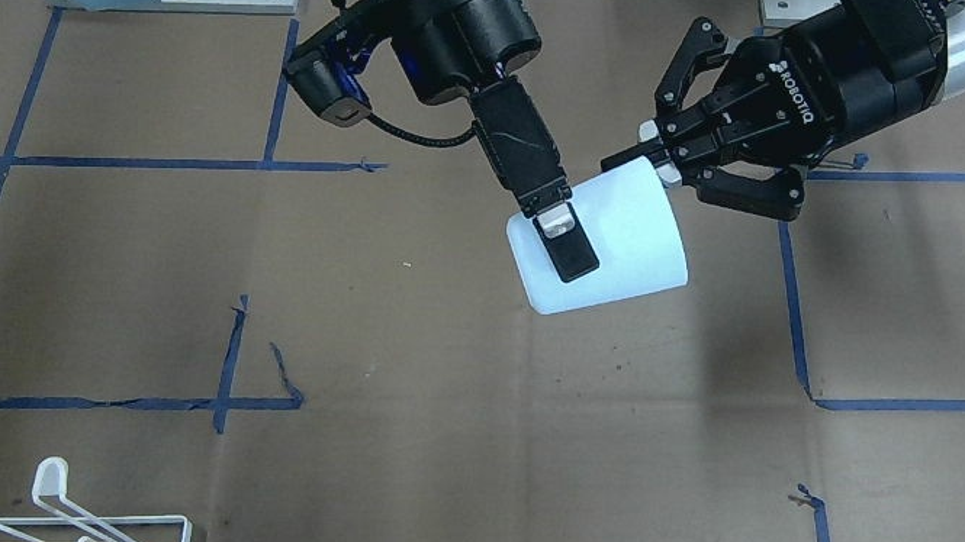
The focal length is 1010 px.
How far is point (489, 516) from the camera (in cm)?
80.4
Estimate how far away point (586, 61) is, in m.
1.042
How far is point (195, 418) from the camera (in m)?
0.832
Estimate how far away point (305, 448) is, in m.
0.828
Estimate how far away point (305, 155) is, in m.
0.972
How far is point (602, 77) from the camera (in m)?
1.036
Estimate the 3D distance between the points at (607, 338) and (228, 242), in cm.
35.5
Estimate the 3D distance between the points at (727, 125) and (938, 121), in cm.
54.9
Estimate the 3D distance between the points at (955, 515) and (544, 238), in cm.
49.4
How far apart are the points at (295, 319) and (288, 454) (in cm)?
12.2
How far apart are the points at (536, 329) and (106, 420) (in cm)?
36.0
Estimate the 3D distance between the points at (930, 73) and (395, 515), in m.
0.523
